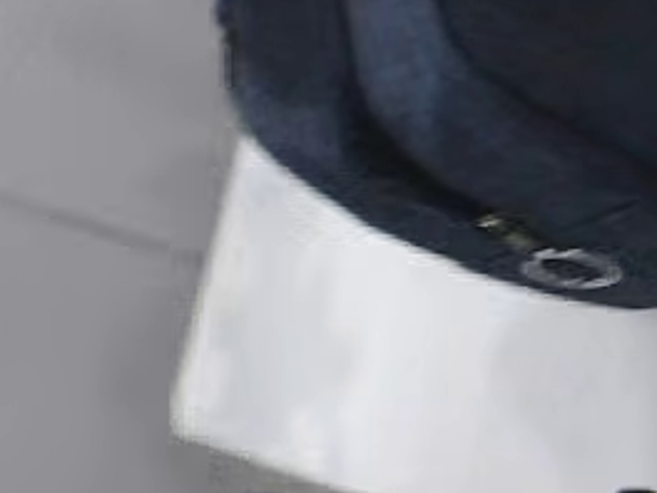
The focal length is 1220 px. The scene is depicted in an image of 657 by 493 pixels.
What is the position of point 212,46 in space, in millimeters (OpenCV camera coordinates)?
(-115, -201, 1269)

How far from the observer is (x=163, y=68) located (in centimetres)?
124.6

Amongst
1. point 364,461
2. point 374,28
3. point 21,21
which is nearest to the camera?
point 374,28

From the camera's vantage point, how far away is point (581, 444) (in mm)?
493

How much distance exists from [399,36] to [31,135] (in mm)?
886

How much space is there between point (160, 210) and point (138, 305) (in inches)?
3.85

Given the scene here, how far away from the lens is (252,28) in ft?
1.35

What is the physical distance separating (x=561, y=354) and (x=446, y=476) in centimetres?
8.9

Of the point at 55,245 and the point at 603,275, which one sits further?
the point at 55,245

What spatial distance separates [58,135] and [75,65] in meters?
0.07

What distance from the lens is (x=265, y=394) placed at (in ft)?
2.44

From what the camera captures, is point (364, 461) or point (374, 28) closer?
point (374, 28)

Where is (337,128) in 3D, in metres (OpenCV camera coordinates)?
(0.003, -0.037, 0.389)

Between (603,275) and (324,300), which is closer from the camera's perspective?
(603,275)

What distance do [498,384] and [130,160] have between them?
0.75 m

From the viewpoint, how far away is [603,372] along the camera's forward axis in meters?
0.49

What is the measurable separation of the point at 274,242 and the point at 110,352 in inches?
19.39

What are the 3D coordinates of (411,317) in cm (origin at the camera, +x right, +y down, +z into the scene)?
(4.3, 3.7, 63.0)

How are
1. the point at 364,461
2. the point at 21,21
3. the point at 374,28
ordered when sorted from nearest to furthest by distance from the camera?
the point at 374,28
the point at 364,461
the point at 21,21

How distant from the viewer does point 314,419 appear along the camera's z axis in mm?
685

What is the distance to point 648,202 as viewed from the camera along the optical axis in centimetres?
37.1

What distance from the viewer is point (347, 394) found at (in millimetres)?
663

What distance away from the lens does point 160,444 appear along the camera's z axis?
1262 millimetres
